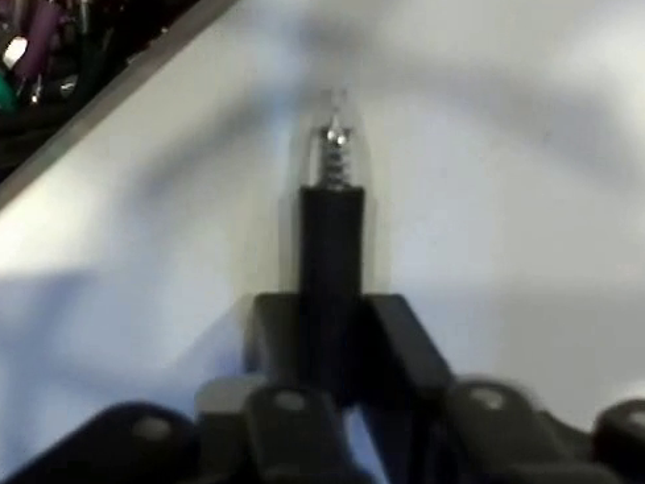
Operator: Where in the image can you see the black pen?
Robot: <331, 240>
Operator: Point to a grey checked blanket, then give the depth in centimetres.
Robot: I can't see the grey checked blanket here.
Operator: How far is the spot at <168, 368> away from the spot at <108, 307>, in centimetres? Answer in a sentence.
Robot: The estimated distance from the spot at <108, 307> to the spot at <168, 368> is 1.5 cm.
